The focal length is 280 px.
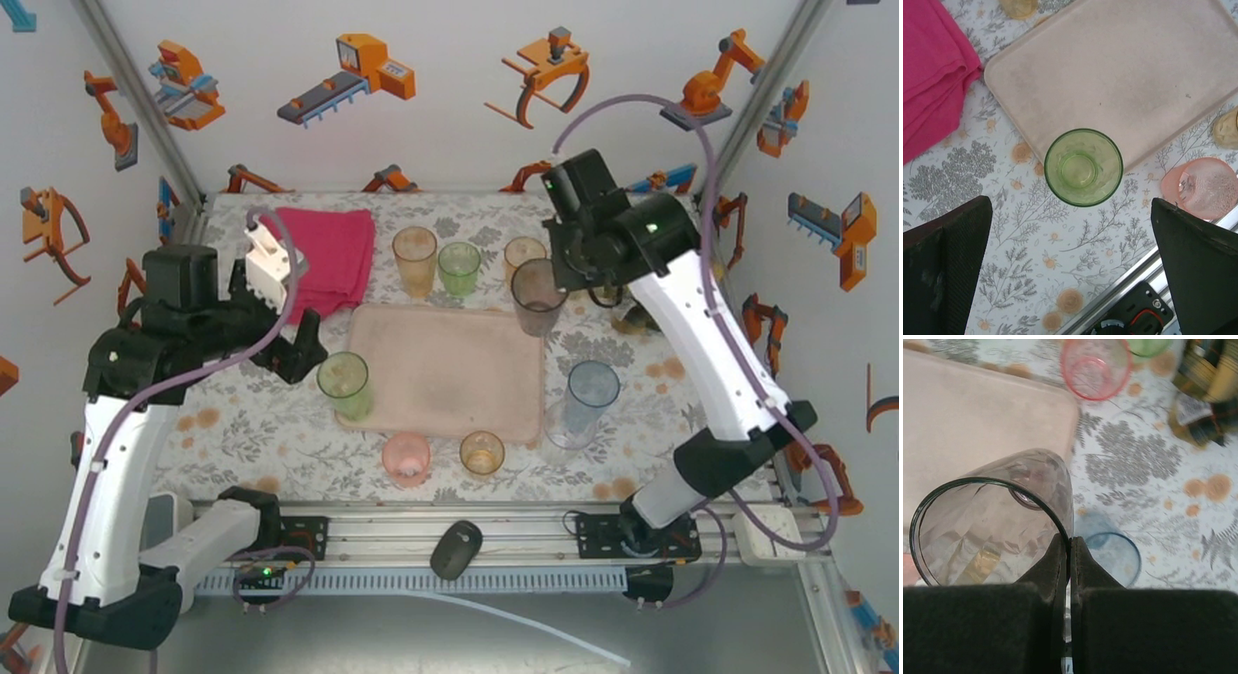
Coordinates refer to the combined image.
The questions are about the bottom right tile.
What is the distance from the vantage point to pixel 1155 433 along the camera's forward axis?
430mm

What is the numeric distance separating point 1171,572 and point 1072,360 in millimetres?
387

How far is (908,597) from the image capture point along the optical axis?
35mm

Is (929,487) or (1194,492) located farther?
(1194,492)

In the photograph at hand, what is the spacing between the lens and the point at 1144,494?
45.1cm

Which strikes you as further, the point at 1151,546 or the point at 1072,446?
the point at 1151,546

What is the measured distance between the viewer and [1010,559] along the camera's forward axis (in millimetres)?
187

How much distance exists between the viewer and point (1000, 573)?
178 mm

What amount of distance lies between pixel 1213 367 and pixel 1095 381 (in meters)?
0.159

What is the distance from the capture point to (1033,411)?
16.12 inches

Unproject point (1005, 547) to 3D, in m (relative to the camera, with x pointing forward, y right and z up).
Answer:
(0.193, -0.046, -0.029)

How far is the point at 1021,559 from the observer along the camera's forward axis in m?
0.189

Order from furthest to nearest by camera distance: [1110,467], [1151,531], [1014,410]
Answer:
[1151,531]
[1110,467]
[1014,410]

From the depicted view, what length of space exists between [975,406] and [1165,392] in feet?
0.946

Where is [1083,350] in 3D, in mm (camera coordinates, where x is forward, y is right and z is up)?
(397, 19, 227)

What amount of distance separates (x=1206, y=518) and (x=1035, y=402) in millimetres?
340

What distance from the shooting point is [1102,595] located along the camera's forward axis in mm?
35
